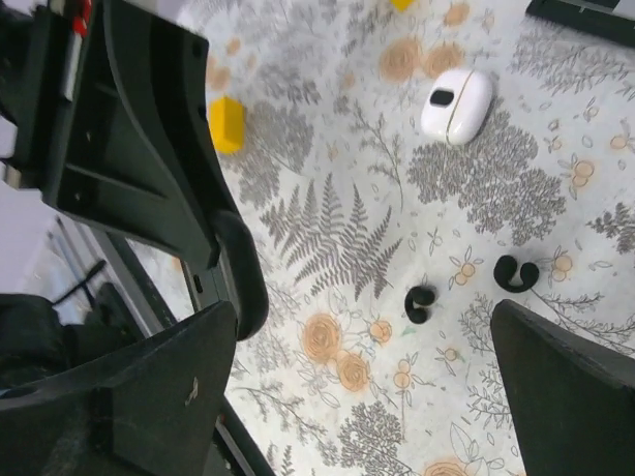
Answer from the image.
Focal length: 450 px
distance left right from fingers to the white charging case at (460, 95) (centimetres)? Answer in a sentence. The off-center distance of the white charging case at (460, 95) from the gripper centerline is 6.5 cm to the right.
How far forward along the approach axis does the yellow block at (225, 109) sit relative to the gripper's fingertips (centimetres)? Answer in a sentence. Along where the gripper points, the separation between its tips and the yellow block at (225, 109) is 31.9 cm.
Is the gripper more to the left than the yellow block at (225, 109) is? Nope
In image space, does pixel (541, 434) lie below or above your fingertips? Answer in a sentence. Pixel (541, 434) appears below the fingertips in the photo.
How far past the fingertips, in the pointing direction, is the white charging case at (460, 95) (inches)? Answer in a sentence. Projected onto the approach axis, the distance from the fingertips to the white charging case at (460, 95) comes to 7.7 in.
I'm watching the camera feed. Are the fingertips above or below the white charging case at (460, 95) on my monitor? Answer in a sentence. The fingertips appear below the white charging case at (460, 95) in the picture.
